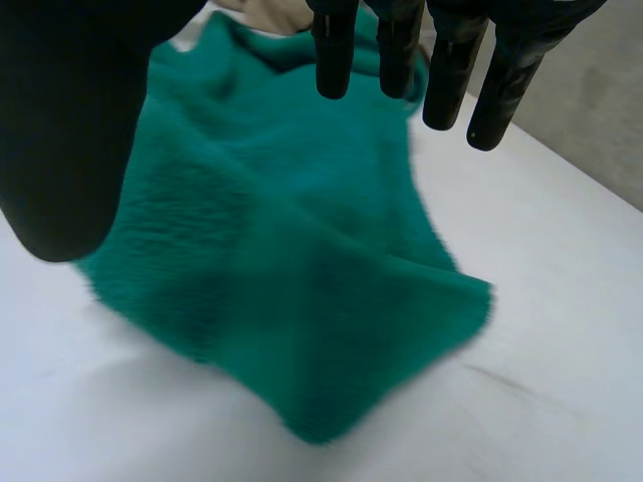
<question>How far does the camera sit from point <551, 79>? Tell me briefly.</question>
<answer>62.3 cm, roughly.</answer>
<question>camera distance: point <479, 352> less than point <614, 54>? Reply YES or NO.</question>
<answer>YES.</answer>
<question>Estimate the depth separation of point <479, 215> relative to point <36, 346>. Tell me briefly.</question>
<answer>Approximately 20.7 cm.</answer>
